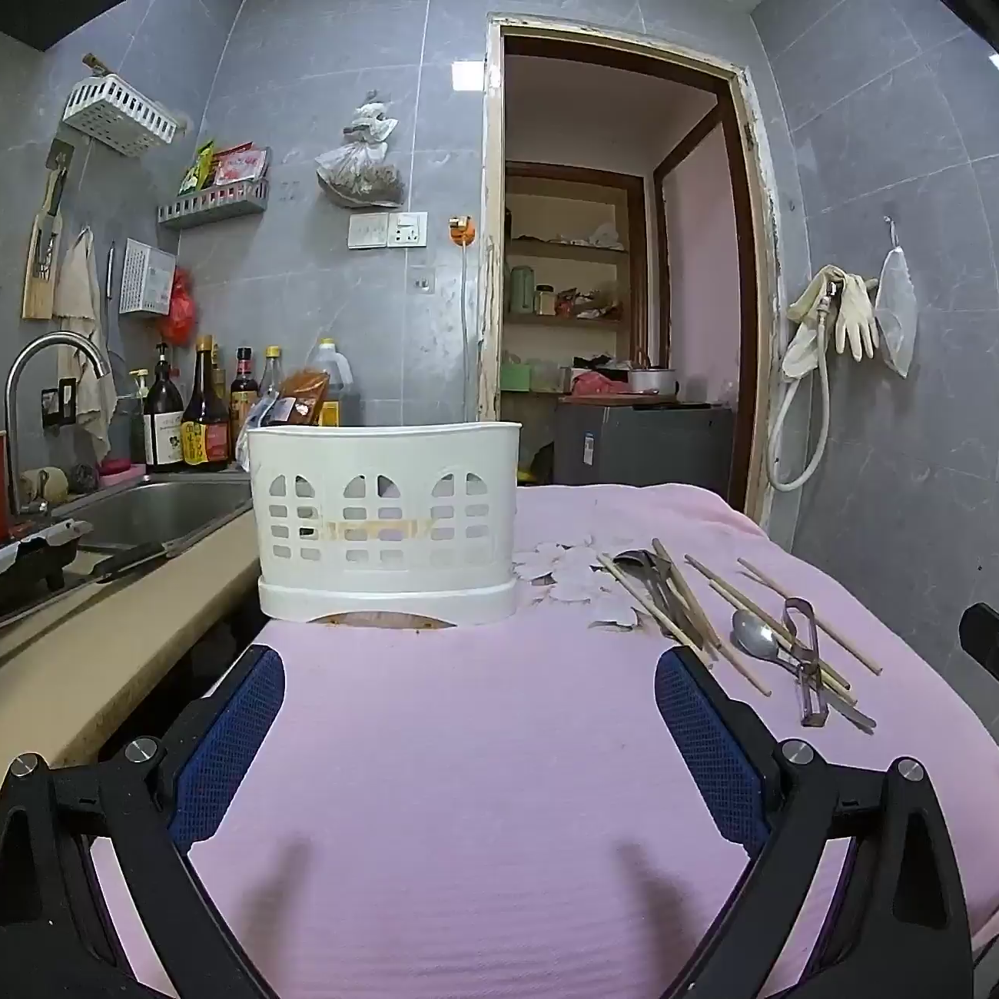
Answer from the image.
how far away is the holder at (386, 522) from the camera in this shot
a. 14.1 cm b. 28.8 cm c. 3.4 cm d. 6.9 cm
b

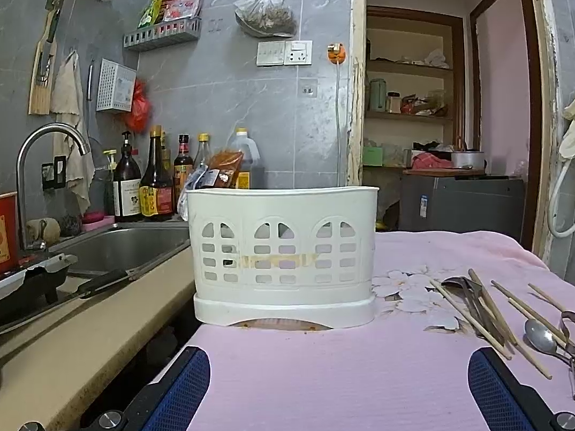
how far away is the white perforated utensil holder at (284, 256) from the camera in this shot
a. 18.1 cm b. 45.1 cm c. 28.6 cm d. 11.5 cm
c

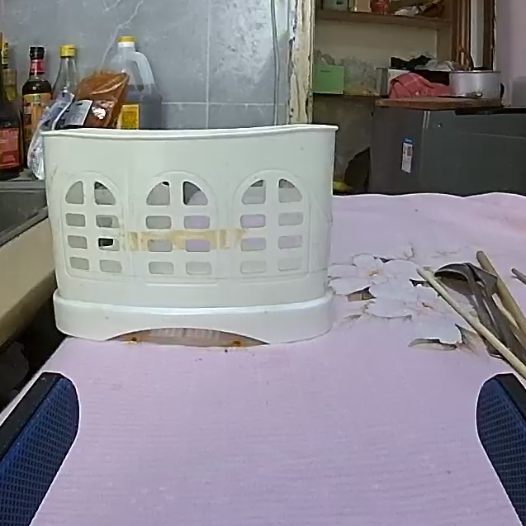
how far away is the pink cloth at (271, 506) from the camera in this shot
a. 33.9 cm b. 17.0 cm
b

